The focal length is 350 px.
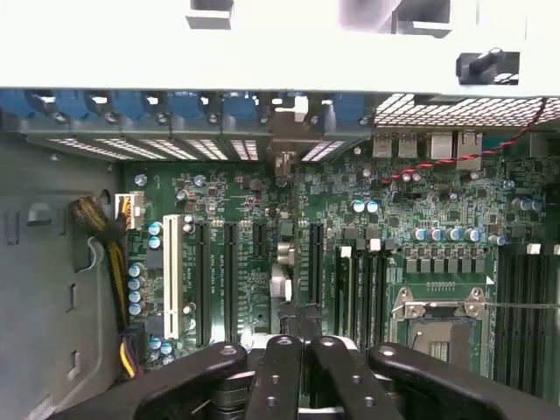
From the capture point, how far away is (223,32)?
9.6 centimetres

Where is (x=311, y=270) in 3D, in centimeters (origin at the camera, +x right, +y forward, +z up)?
(2.3, 25.0, -4.1)

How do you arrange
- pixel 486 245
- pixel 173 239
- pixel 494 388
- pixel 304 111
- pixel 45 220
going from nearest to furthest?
pixel 494 388
pixel 304 111
pixel 45 220
pixel 173 239
pixel 486 245

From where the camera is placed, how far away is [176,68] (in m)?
0.096

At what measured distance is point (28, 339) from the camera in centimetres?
15.5

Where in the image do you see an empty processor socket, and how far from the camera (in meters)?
[437,329], 0.255 meters

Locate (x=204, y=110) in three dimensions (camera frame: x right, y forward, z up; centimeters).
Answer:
(-2.9, 13.5, 4.1)

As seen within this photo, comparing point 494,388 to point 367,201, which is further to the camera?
point 367,201

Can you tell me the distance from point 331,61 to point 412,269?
0.622 feet

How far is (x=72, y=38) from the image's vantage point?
94mm

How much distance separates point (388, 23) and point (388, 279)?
7.65 inches

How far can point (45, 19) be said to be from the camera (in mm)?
93

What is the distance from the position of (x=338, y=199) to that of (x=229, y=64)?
0.167 meters

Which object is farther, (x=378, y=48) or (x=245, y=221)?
(x=245, y=221)

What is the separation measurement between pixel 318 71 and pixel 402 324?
21.5 centimetres

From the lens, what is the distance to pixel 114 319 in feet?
0.792

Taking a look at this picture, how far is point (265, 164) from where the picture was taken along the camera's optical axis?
248 mm

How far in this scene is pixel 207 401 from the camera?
0.096 meters
